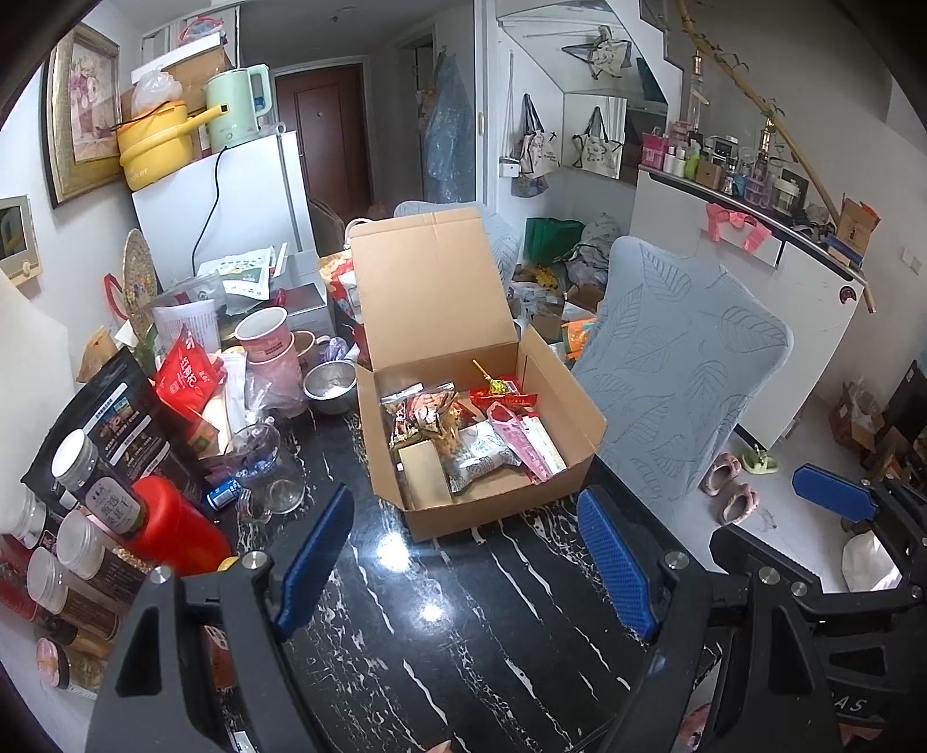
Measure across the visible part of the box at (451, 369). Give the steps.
True size ≈ 27.1 cm
Edge pixels: (358, 389), (550, 350)
Size in pixels = sqrt((550 - 358)^2 + (389 - 350)^2) = 196 px
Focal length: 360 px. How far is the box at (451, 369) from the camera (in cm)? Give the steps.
Distance = focal length * true size / size in pixels = 360 * 27.1 / 196 = 49.8 cm
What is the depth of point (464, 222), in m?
0.56
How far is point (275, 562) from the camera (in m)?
0.07
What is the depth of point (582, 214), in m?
2.05
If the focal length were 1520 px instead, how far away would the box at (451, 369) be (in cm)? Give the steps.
Distance = focal length * true size / size in pixels = 1520 * 27.1 / 196 = 210.2 cm
